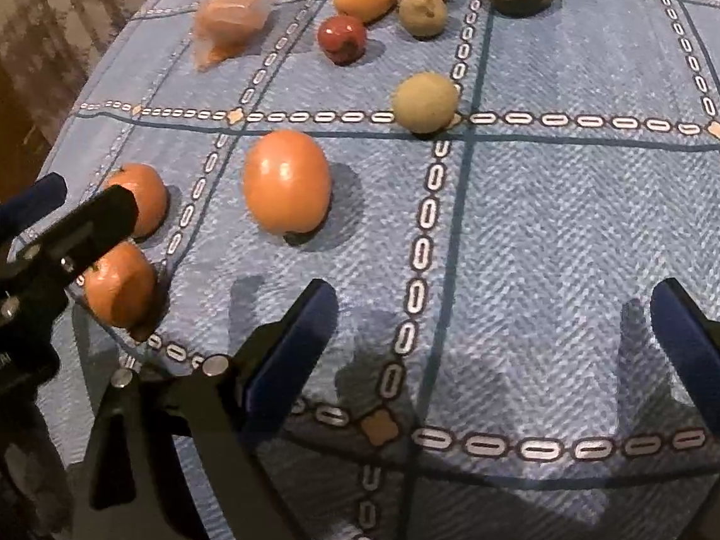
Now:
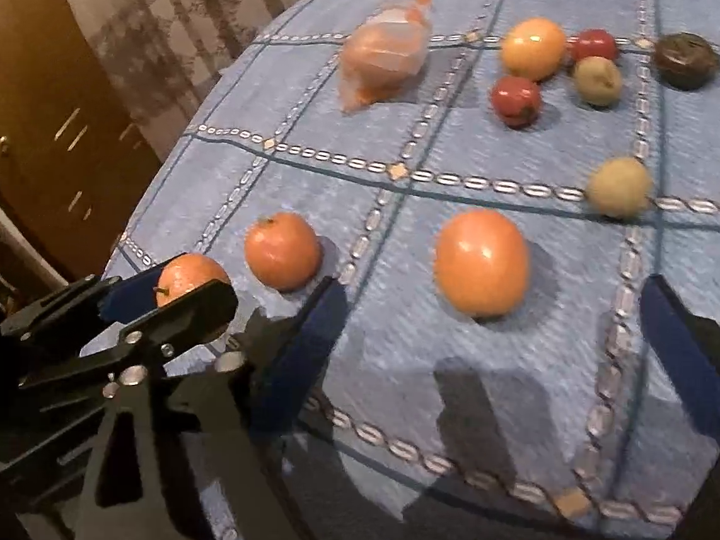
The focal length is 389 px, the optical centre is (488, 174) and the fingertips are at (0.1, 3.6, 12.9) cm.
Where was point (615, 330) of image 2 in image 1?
[419, 243]
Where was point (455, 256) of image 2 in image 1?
[258, 179]
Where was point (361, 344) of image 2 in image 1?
[192, 277]
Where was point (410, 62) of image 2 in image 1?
[252, 15]
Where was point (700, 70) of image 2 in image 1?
out of view
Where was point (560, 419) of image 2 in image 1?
[363, 337]
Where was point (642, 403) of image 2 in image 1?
[448, 319]
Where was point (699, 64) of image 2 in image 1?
out of view
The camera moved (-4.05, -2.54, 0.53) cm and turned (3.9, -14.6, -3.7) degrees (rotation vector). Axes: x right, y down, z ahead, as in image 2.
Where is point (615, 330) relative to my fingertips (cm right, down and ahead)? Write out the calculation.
Same point in image 1: (419, 243)
Lens distortion: too large to triangulate
Depth by eye ≈ 13.5 cm
Right of the camera ≈ 4.9 cm
Down from the camera ≈ 6.0 cm
From the fingertips = (right, down, depth) - fingertips = (4.9, 6.0, 13.5) - (0.1, 3.6, 12.9) = (4.8, 2.4, 0.6) cm
Would the fingertips close on that exact spot? no
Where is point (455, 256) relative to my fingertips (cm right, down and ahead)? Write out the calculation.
Same point in image 1: (258, 179)
Lens distortion: too large to triangulate
Depth by eye ≈ 13.8 cm
Right of the camera = (x - centre x) × depth / focal length = (455 - 488) × 13.8 / 389 = -1.2 cm
Down from the camera = (y - centre y) × depth / focal length = (256 - 174) × 13.8 / 389 = 2.9 cm
From the fingertips = (right, down, depth) - fingertips = (-1.2, 2.9, 13.8) - (0.1, 3.6, 12.9) = (-1.3, -0.7, 0.9) cm
Would the fingertips close on that exact spot? maybe
